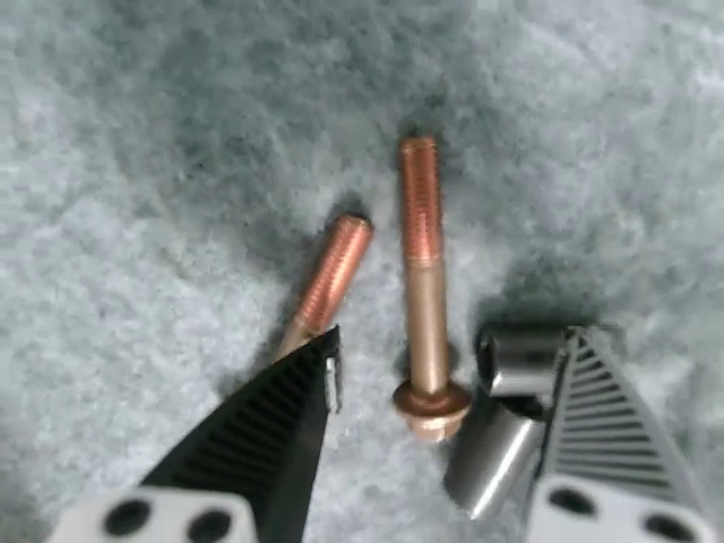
Question: What distance is the surface at (257, 166) from the camera at?
[a] 8 centimetres [b] 3 centimetres [c] 12 centimetres [d] 5 centimetres
Answer: c

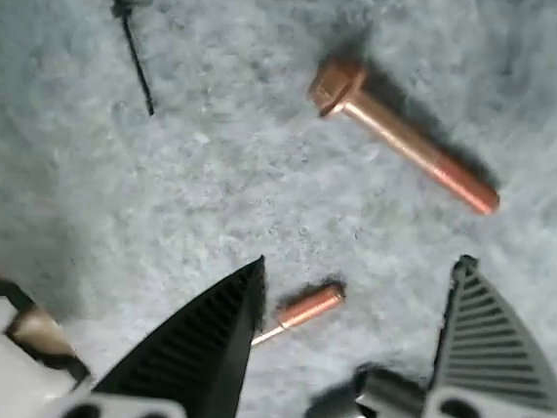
Question: What distance is the surface at (508, 404) from the camera at?
[a] 3 centimetres [b] 7 centimetres
Answer: b

